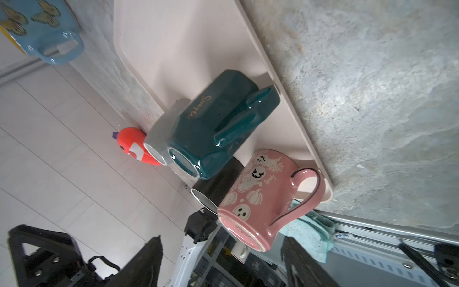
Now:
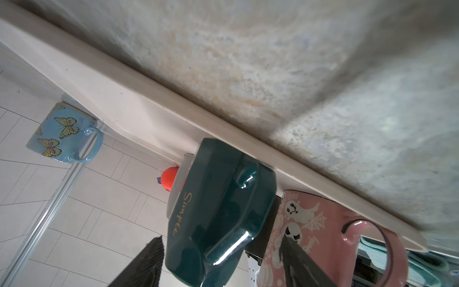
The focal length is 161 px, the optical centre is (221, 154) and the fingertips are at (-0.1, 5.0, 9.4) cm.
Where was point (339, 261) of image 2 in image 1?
[284, 194]
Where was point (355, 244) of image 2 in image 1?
[296, 188]
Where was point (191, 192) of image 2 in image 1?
[210, 96]
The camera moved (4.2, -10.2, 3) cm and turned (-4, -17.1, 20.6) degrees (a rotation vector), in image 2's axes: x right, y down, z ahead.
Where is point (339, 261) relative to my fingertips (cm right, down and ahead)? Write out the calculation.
Match in image 1: (284, 194)
Lens distortion: small
Corrected for the turn = (284, 194) rotated by (4, 17.1, -20.6) degrees = (358, 150)
Parallax in y = 150 - 261 = -111 px
Pixels from centre = 150 - 154 = -4 px
Depth = (focal length * move down - pixels from centre * move ahead) / parallax = (161 * (-10.2) - (-4) * 3) / (-111) = (-1642.2 - (-12)) / (-111) = -1630.2 / (-111) = 14.7 cm
Right of the camera: about 10.9 cm
Down from the camera: about 9.1 cm
From the fingertips = (right, down, depth) - fingertips = (10.9, 9.1, 14.7) - (-0.1, 5.0, 9.4) = (11.0, 4.1, 5.3) cm
Between the fingers? no
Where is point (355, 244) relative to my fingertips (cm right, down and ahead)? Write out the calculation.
Match in image 1: (296, 188)
Lens distortion: small
Corrected for the turn = (296, 188) rotated by (4, 17.1, -20.6) degrees = (372, 138)
Parallax in y = 138 - 244 = -106 px
Pixels from centre = 138 - 154 = -16 px
Depth = (focal length * move down - pixels from centre * move ahead) / parallax = (161 * (-10.2) - (-16) * 3) / (-106) = (-1642.2 - (-48)) / (-106) = -1594.2 / (-106) = 15.0 cm
Right of the camera: about 12.6 cm
Down from the camera: about 7.8 cm
From the fingertips = (right, down, depth) - fingertips = (12.6, 7.8, 15.0) - (-0.1, 5.0, 9.4) = (12.7, 2.8, 5.6) cm
Between the fingers? no
